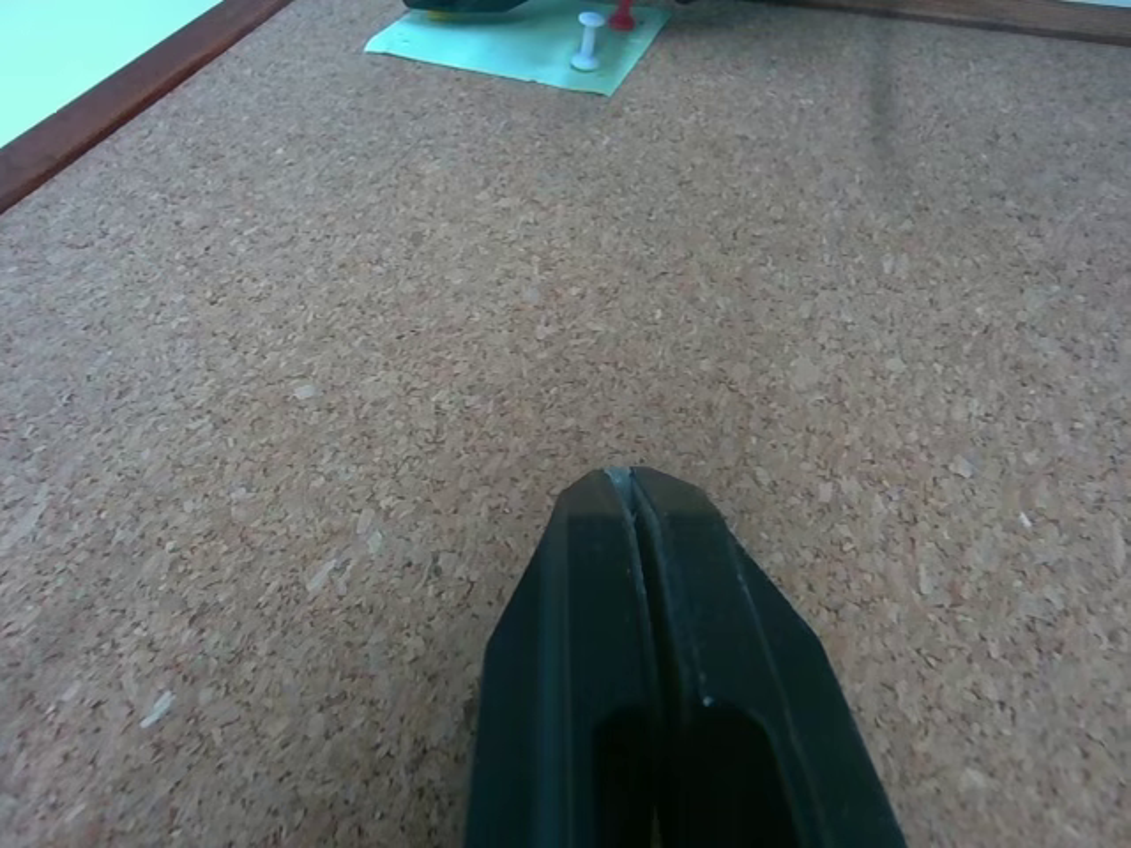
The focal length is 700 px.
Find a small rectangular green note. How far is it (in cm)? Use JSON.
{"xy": [527, 45], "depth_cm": 19.5}
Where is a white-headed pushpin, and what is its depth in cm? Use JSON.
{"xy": [584, 60], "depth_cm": 18.6}
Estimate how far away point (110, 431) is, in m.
0.117
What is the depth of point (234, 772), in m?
0.085
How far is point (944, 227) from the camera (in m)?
0.142
